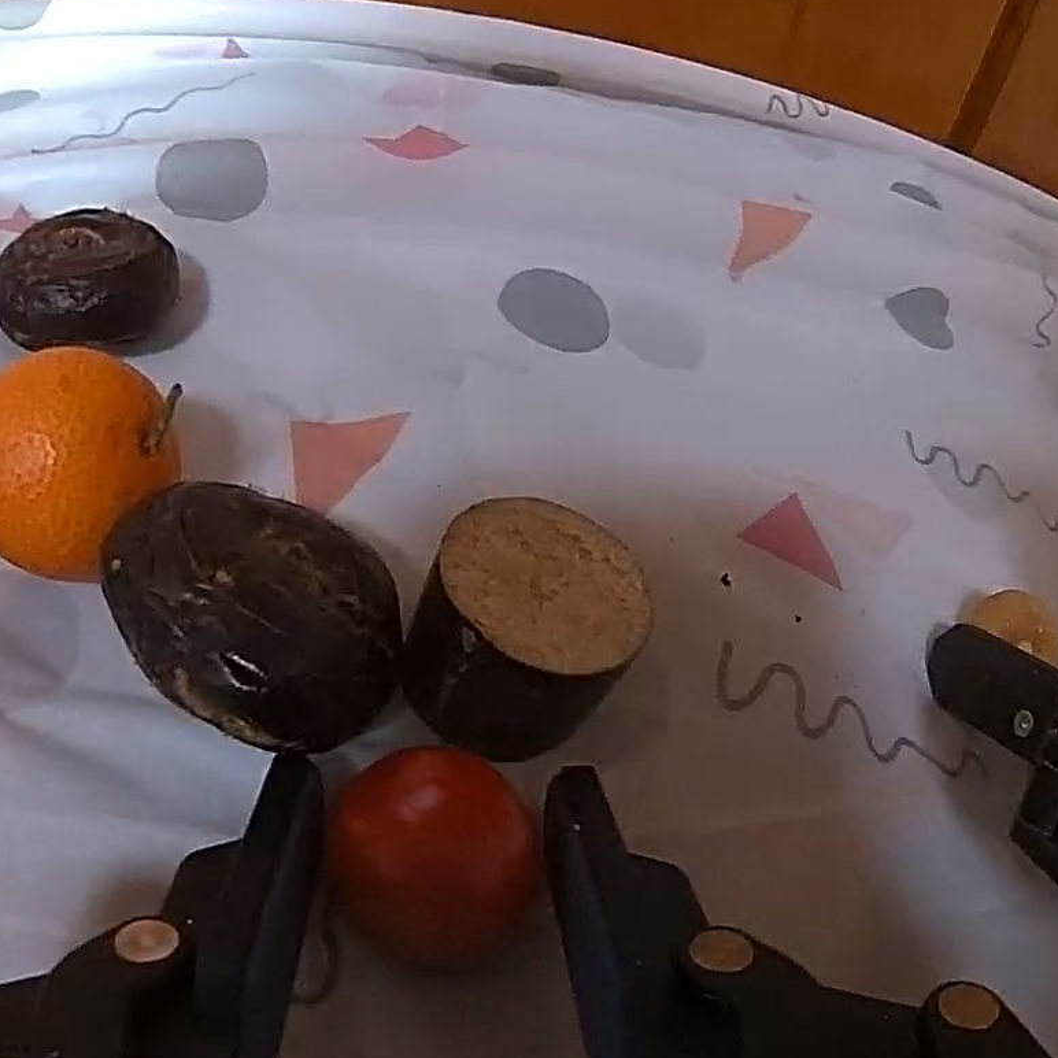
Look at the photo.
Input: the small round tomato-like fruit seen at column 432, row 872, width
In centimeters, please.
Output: Best guess: 2.8cm.
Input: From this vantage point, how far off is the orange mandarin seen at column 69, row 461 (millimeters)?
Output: The depth is 118mm.
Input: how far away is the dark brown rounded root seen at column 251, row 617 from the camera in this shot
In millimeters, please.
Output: Its depth is about 107mm.
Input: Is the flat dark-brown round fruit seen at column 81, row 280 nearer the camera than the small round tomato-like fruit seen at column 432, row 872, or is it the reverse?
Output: Looks like the small round tomato-like fruit.
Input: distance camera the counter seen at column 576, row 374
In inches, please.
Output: 7.9in, roughly.
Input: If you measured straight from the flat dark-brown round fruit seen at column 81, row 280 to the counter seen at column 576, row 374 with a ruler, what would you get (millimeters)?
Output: Best guess: 118mm.
